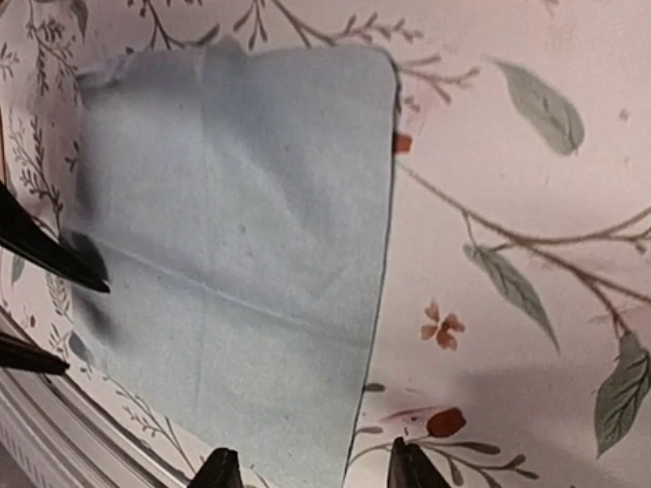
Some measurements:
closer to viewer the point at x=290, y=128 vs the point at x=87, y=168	The point at x=290, y=128.
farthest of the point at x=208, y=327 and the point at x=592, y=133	The point at x=208, y=327.
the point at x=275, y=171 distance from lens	0.13m.
